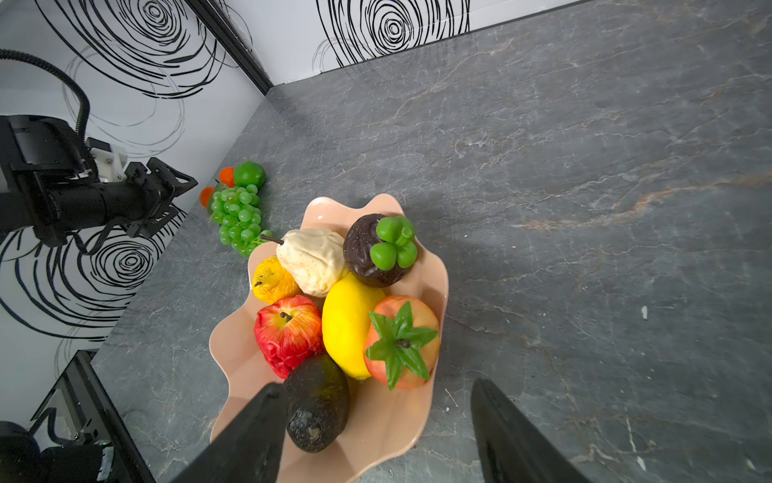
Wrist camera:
Prompt: Relative to the yellow lemon at 352,299, is the gripper positioned on the left or the right in this image?
Response: right

Prompt: Straight-line check: does the fruit bowl at 387,416 lie within 5.5 cm of the fingertips? Yes or no?
Response: No.

Prompt: Is the straight-line distance between the gripper's fingertips and the dark speckled oval fruit at 363,237 at most 7 cm? Yes or no?
Response: No.

Prompt: Would the gripper fingertips overshoot the yellow lemon at 352,299 given a forward move of 5 cm? Yes or no?
Response: No.

Prompt: Which vertical direction in the frame gets the fruit bowl at 387,416 over to the yellow lemon at 352,299?
Response: up

